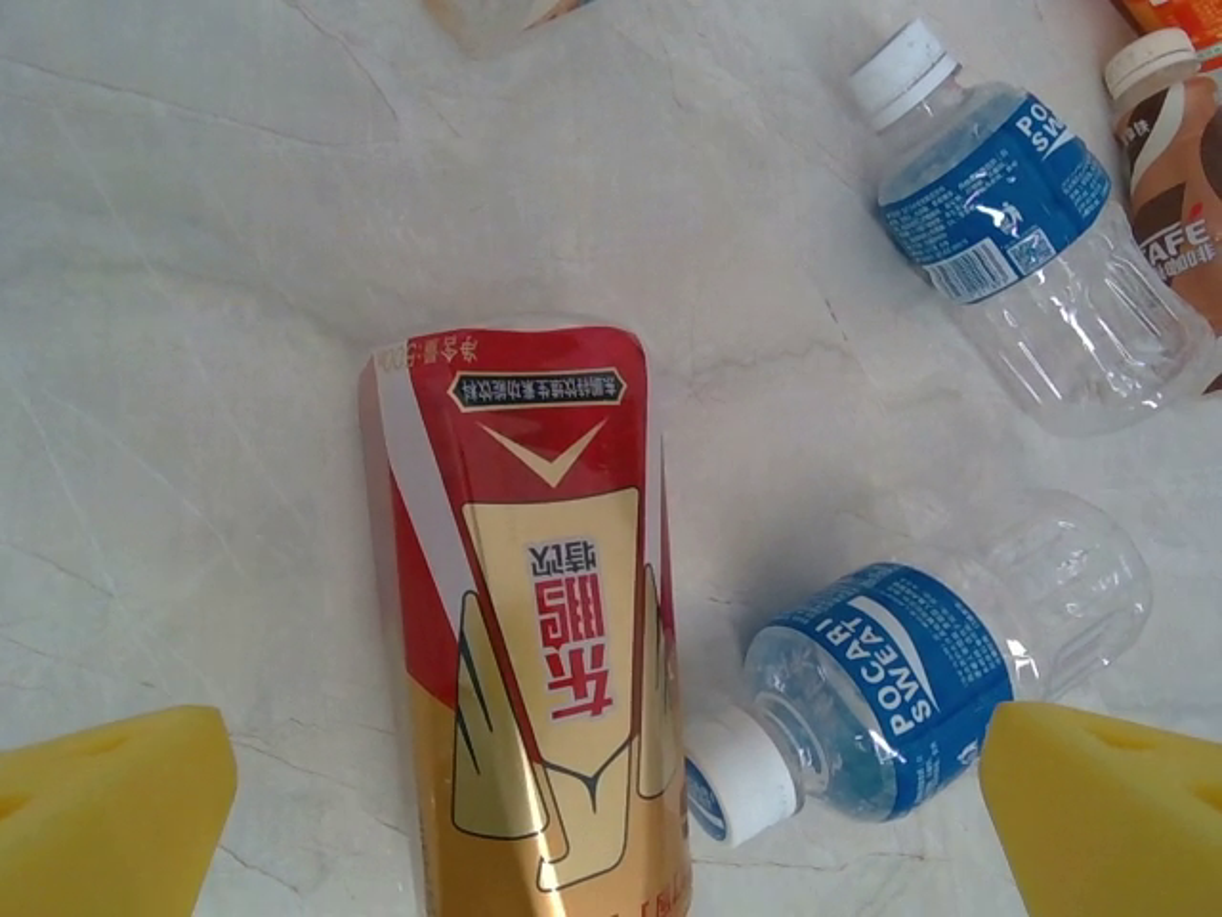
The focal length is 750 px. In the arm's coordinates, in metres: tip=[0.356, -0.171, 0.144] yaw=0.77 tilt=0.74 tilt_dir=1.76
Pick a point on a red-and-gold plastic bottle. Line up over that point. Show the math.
Red-and-gold plastic bottle: at (545, 652)
Where the gripper would land: (461, 679)
Error right in the picture ≈ 0.016 m
Error up in the picture ≈ 0.005 m
Picture right, in the arm's axes = (cos(yaw), sin(yaw)) = (cos(0.77), sin(0.77)) = (0.718, 0.696)
Picture up, in the arm's axes = (-sin(yaw), cos(yaw)) = (-0.696, 0.718)
Move = error right × picture right + error up × picture up = 0.016 × (0.718, 0.696) + 0.005 × (-0.696, 0.718) = (0.008, 0.015) m
Target = tip + move = (0.356, -0.171) + (0.008, 0.015) = (0.364, -0.156) m
Distance to move = √(0.008² + 0.015²) = 0.017 m
Already lined up (within 0.02 m)? 0.017 < 0.02, so yes
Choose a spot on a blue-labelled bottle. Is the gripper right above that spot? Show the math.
Blue-labelled bottle: at (917, 660)
Where the gripper would land: (461, 679)
Error right in the picture ≈ 0.124 m
Error up in the picture ≈ -0.003 m
Picture right, in the arm's axes = (cos(yaw), sin(yaw)) = (cos(0.77), sin(0.77)) = (0.718, 0.696)
Picture up, in the arm's axes = (-sin(yaw), cos(yaw)) = (-0.696, 0.718)
Move = error right × picture right + error up × picture up = 0.124 × (0.718, 0.696) + (-0.003) × (-0.696, 0.718) = (0.091, 0.084) m
Target = tip + move = (0.356, -0.171) + (0.091, 0.084) = (0.447, -0.087) m
Distance to move = √(0.091² + 0.084²) = 0.124 m
Lined up (within 0.02 m)? 0.124 ≥ 0.02, so no
